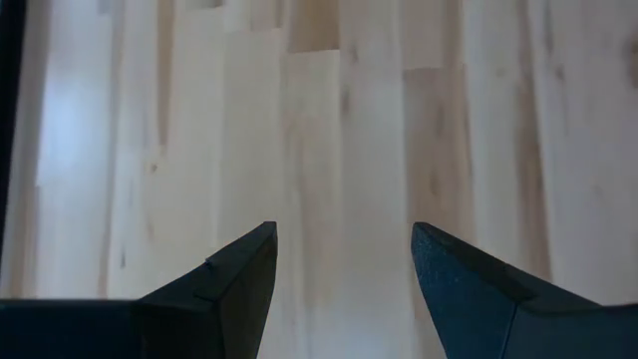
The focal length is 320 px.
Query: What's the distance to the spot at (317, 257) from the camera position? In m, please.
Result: 0.227 m.
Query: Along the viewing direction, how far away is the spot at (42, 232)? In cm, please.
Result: 25.7 cm.
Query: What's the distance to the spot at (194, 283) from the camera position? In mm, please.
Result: 64 mm.
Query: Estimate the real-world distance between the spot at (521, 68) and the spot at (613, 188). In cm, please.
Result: 9.7 cm.
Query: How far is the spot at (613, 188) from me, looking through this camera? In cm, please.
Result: 20.5 cm.
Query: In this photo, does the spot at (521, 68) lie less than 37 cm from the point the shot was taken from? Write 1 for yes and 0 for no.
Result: 1
